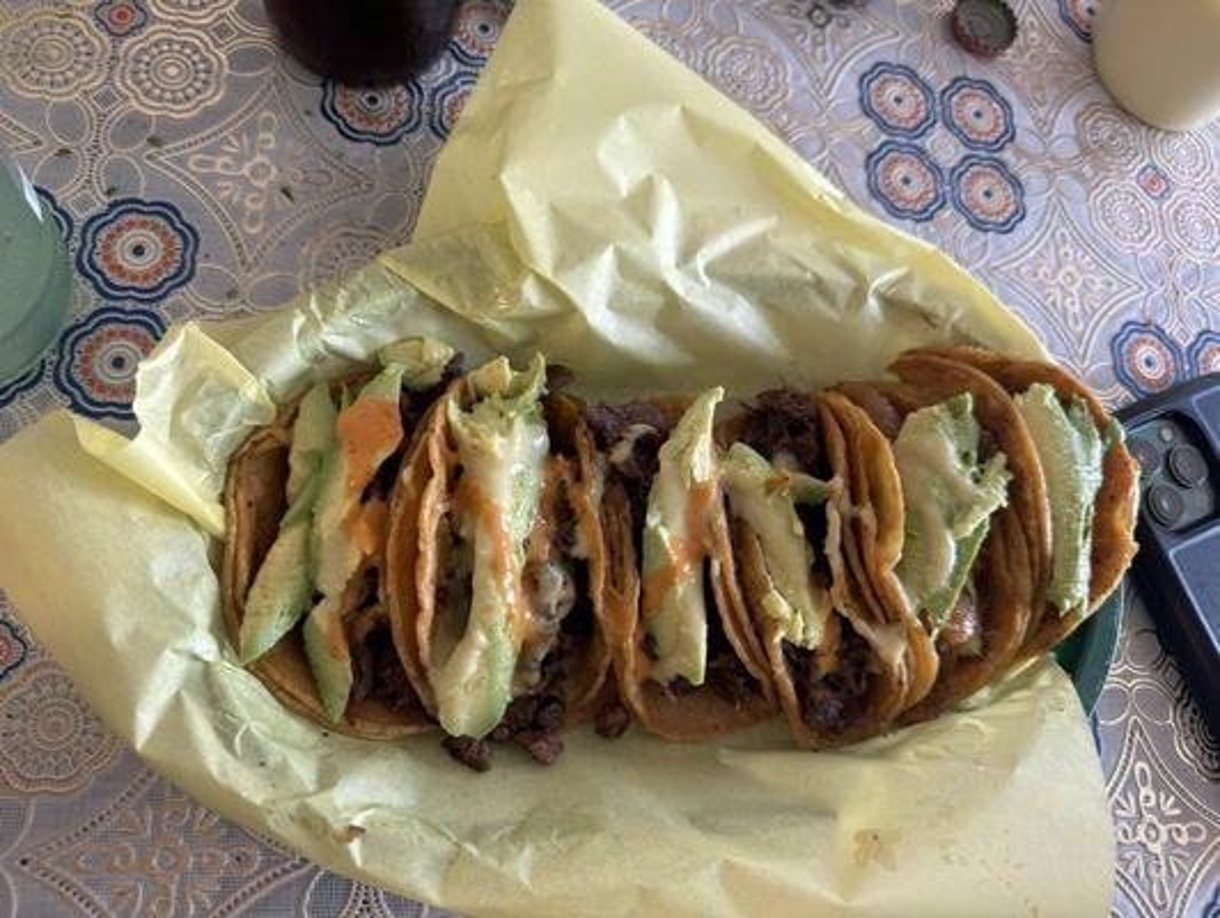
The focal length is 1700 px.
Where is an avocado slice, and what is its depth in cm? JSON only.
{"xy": [491, 538], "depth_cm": 57.3}
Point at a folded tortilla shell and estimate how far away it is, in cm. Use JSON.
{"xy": [432, 545], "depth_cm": 56.8}
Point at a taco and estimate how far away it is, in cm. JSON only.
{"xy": [496, 568], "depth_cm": 57.1}
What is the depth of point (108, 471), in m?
0.550
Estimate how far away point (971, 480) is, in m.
0.602
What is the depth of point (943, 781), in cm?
58.2
